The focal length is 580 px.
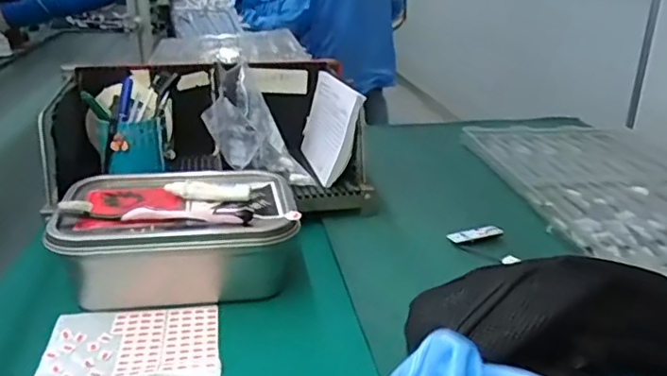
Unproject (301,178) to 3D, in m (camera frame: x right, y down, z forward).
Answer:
(-0.043, -0.013, 0.795)

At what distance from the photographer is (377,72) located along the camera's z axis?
2735 millimetres

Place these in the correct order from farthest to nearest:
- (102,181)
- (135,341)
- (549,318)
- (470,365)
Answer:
(102,181) → (135,341) → (549,318) → (470,365)

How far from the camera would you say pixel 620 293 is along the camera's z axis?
1.531ft

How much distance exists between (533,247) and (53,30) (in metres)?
2.349

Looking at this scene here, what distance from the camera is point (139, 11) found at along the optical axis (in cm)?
124.5

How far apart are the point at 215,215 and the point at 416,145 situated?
22.09 inches

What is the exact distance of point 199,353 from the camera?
1.738 feet

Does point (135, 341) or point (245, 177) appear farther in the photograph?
point (245, 177)

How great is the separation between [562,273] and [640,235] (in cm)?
31.6

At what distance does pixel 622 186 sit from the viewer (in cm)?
83.6

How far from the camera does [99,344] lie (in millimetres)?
541

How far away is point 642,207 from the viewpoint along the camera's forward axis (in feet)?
2.570

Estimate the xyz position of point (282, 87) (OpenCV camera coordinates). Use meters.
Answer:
(-0.082, -0.161, 0.934)

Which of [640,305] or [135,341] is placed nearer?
[640,305]

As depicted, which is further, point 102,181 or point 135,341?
point 102,181

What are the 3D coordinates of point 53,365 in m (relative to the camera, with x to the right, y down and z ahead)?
(-0.245, 0.155, 0.511)

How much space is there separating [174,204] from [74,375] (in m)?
0.199

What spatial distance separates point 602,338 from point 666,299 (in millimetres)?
71

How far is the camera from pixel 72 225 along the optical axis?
1.905 feet

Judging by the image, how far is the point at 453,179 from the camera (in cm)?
94.5

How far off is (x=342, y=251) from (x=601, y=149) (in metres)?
0.546

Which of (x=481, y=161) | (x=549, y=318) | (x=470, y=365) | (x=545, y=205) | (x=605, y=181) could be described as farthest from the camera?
(x=481, y=161)
